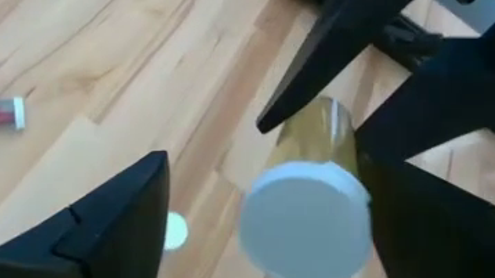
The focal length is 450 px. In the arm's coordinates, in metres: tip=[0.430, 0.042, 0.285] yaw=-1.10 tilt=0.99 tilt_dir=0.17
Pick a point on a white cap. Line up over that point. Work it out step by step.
White cap: pixel (306, 228)
Where the gripper would land: (264, 170)
Offset right in the picture ≈ -0.001 m
Offset up in the picture ≈ -0.019 m
Picture right, in the arm's axes = (cos(yaw), sin(yaw)) = (cos(-1.10), sin(-1.10)) = (0.454, -0.891)
Picture up, in the arm's axes = (-sin(yaw), cos(yaw)) = (0.891, 0.454)
Move = offset right * picture right + offset up * picture up = -0.001 * (0.454, -0.891) + (-0.019) * (0.891, 0.454) = (-0.017, -0.008) m
Goal = tip + move = (0.430, 0.042) + (-0.017, -0.008) = (0.413, 0.034) m
Length of the move = sqrt((-0.017)^2 + (-0.008)^2) = 0.019 m
Lined up before moving (within 0.02 m)? 0.019 < 0.02, so yes
